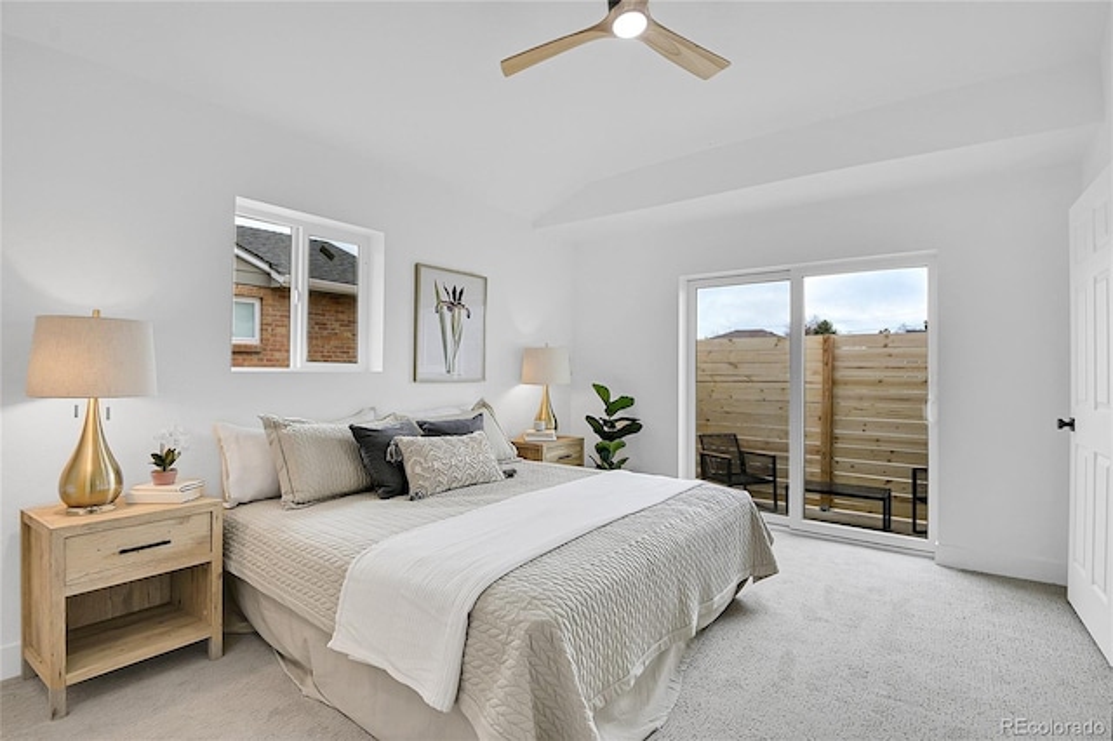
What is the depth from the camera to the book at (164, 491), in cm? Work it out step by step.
Opposite edges: (125, 495), (203, 490)
Real size parallel to the image plane ≈ 31.6 cm
Apparent size = √((203 - 125)² + (495 - 490)²) = 78 px
Focal length ≈ 570 px
Depth = focal length · real size / apparent size = 570 · 31.6 / 78 = 230.9 cm
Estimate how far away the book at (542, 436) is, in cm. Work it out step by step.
Opposite edges: (522, 435), (557, 435)
Real size parallel to the image plane ≈ 26.5 cm
Apparent size = 557 - 522 = 35 px
Depth = focal length · real size / apparent size = 570 · 26.5 / 35 = 431.6 cm
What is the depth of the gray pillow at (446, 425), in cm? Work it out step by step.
Opposite edges: (419, 430), (484, 422)
Real size parallel to the image plane ≈ 36.8 cm
Apparent size = √((484 - 419)² + (430 - 422)²) = 65 px
Depth = focal length · real size / apparent size = 570 · 36.8 / 65 = 322.7 cm
